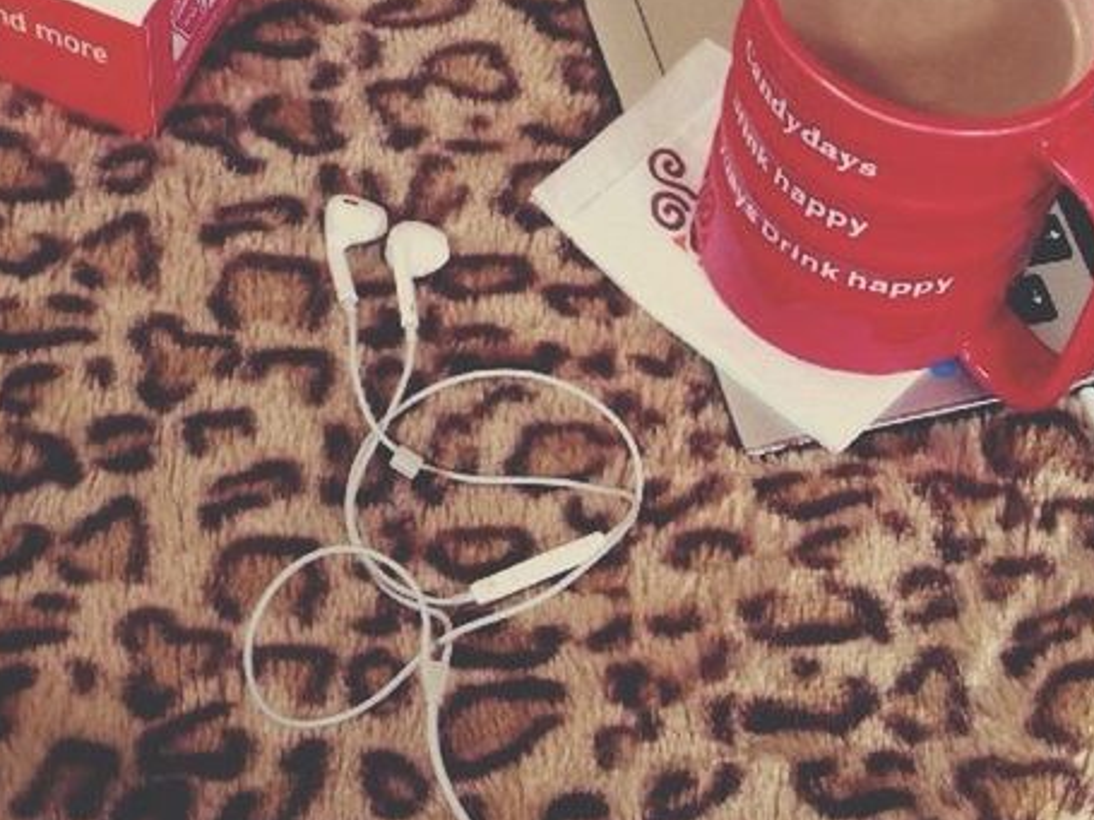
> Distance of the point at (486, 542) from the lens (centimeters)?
~68.1 centimeters
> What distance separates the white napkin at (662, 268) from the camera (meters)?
~0.713 meters
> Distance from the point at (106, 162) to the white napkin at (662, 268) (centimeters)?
~13.8 centimeters
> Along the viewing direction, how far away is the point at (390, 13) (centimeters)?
~74.7 centimeters
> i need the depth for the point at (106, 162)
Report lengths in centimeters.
~71.7 centimeters
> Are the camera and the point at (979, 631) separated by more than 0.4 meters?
yes
